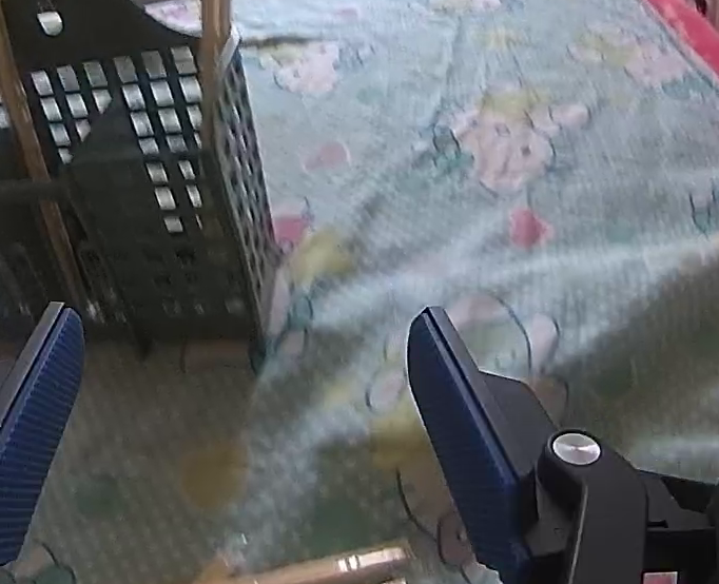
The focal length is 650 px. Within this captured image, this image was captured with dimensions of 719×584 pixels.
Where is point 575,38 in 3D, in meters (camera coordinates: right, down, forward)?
(0.181, -0.193, 0.474)

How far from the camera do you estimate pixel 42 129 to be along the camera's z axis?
0.279 metres

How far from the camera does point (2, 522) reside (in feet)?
0.238

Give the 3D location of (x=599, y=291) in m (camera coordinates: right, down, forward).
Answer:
(0.102, 0.003, 0.262)

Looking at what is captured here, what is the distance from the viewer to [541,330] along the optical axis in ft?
0.827

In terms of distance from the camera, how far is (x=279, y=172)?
1.264 ft

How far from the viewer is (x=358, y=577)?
0.207 meters

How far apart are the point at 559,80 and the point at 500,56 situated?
0.186ft

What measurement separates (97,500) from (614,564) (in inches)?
8.69

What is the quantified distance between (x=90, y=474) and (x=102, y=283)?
0.085 m

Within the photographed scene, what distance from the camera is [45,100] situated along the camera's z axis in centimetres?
27.7

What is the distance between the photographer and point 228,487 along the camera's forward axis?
23.9cm

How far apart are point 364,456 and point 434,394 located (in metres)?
0.128

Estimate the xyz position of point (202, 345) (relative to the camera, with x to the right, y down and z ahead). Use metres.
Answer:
(-0.071, 0.026, 0.294)

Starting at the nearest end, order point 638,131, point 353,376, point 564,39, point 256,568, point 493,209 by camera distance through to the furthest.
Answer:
point 256,568
point 353,376
point 493,209
point 638,131
point 564,39

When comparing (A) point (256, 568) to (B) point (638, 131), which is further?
(B) point (638, 131)

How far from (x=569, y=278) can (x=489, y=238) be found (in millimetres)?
59

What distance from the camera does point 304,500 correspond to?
23.0 cm

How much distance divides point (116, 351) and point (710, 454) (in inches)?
10.35

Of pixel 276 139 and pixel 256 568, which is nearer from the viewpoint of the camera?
pixel 256 568

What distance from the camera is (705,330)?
261 millimetres

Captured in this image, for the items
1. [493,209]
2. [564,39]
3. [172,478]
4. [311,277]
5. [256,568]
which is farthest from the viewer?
[564,39]
